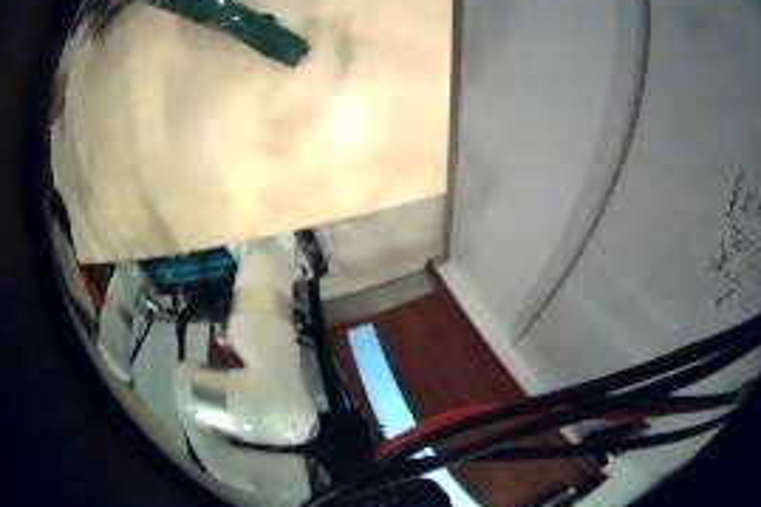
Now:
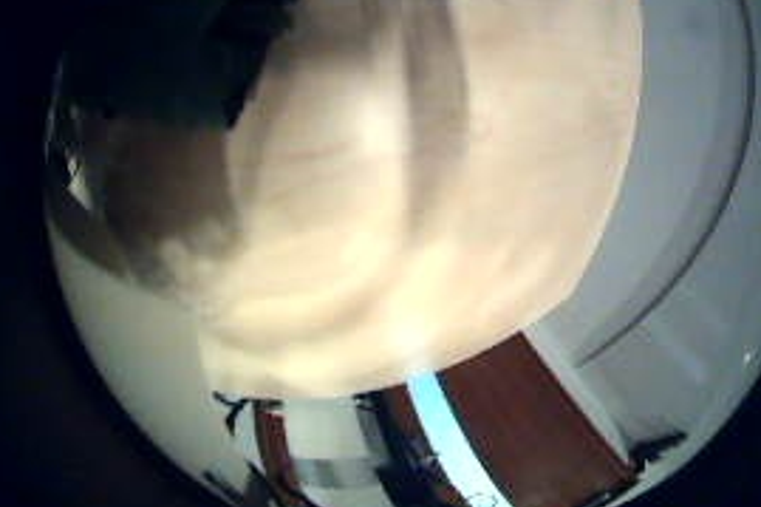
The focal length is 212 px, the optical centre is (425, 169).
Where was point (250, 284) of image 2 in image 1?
[289, 99]
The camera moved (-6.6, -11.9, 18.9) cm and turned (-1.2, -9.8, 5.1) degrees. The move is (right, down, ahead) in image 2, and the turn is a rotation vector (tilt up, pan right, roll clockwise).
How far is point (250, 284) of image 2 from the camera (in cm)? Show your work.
In image 1: (289, 99)
Lens distortion: too large to triangulate
Estimated depth ≈ 5.8 cm
